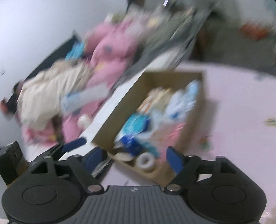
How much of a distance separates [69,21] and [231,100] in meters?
2.62

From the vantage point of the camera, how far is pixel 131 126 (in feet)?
1.29

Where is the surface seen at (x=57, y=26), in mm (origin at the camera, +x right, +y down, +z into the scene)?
(-1352, -1483, 1669)

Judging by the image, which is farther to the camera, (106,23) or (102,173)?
(106,23)

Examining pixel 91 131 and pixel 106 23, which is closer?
pixel 91 131

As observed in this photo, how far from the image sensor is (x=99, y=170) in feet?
1.24

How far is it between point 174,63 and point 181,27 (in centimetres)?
37.1

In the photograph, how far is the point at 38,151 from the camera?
61.7 cm

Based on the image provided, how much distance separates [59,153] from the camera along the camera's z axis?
218 mm

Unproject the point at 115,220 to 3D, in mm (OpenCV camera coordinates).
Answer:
(-7, 36, 33)

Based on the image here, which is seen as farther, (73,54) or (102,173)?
(73,54)

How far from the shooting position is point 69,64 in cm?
68.3

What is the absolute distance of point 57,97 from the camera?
476mm

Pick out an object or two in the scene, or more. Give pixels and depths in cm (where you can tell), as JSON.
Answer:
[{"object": "white ring", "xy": [145, 162]}, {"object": "box", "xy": [197, 112], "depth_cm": 32.2}]

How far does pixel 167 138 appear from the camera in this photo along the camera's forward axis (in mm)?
348

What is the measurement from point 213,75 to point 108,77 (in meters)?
0.44

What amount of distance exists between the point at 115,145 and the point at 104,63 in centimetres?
51.3

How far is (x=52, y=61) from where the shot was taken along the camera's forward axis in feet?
5.52
